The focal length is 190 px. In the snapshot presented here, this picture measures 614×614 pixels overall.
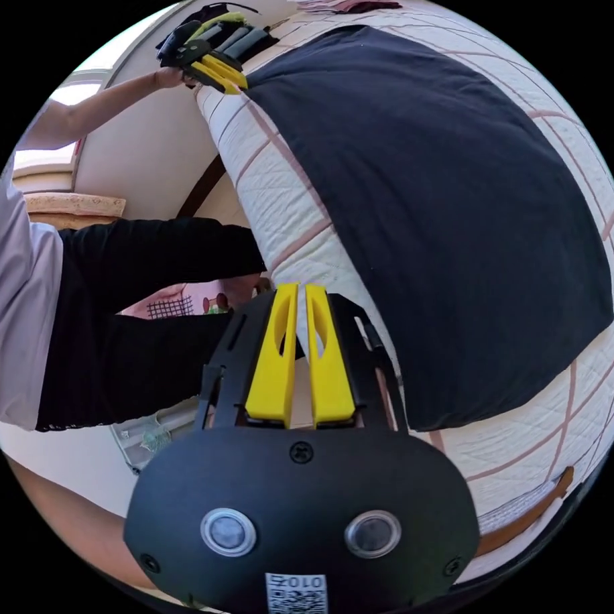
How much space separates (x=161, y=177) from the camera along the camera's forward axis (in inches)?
32.13

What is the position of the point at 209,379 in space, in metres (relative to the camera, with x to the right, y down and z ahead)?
(-0.040, 0.030, 0.067)

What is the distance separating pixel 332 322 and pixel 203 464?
8.0cm

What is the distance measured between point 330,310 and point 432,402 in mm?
129

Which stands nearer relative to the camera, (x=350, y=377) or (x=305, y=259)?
(x=350, y=377)

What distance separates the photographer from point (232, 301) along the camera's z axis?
1.893ft

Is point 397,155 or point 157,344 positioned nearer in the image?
point 397,155

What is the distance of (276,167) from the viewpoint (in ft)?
0.63

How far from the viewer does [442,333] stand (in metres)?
0.12

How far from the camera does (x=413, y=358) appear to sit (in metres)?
0.14

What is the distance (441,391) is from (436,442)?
6.6 centimetres

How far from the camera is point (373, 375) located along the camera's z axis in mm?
70

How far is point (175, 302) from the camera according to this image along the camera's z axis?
0.65m

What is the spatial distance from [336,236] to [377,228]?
38mm

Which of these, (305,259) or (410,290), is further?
(305,259)

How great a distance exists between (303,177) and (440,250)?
15.4cm

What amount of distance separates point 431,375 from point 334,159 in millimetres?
218

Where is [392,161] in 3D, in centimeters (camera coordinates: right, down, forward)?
(7.7, -13.2, 12.8)

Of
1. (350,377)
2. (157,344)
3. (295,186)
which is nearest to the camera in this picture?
(350,377)

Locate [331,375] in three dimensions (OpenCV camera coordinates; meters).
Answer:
(0.010, 0.027, 0.070)

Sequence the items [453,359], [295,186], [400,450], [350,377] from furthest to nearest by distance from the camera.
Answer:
[295,186] → [453,359] → [350,377] → [400,450]

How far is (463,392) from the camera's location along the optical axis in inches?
4.36

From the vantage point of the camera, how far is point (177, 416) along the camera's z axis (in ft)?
2.16
